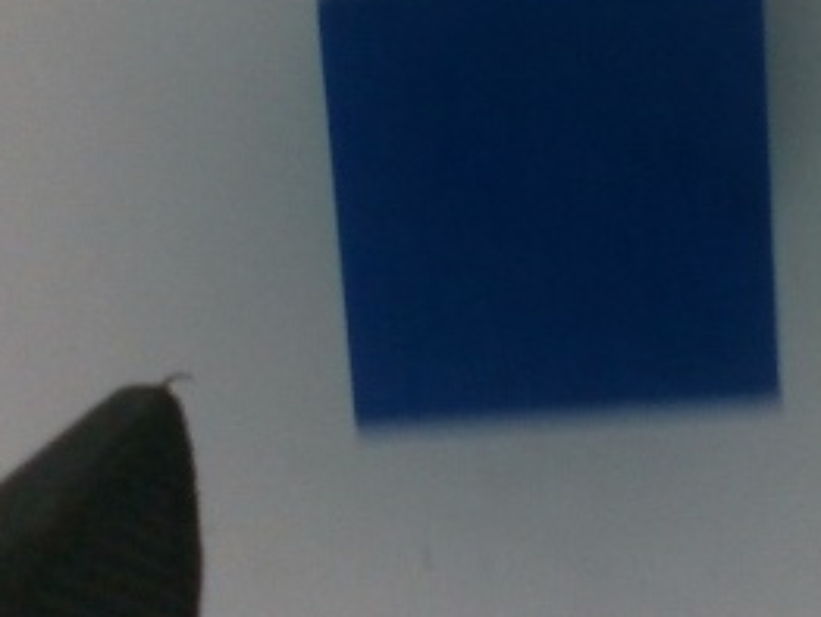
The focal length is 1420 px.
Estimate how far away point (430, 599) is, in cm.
22.6
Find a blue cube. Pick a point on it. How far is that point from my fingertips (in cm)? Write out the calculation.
Where the fingertips would meet: pixel (622, 485), depth ≈ 11.9 cm
Blue cube: pixel (553, 189), depth ≈ 16.3 cm
Forward = object depth - fingertip depth = 16.3 - 11.9 = 4.4 cm
Right of the fingertips ≈ -0.7 cm
Down from the fingertips ≈ -2.3 cm
Distance = √(forward² + right² + down²) = √(4.4² + (-0.7)² + (-2.3)²) = 5.0 cm
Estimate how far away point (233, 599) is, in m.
0.225
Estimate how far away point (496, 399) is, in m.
0.172
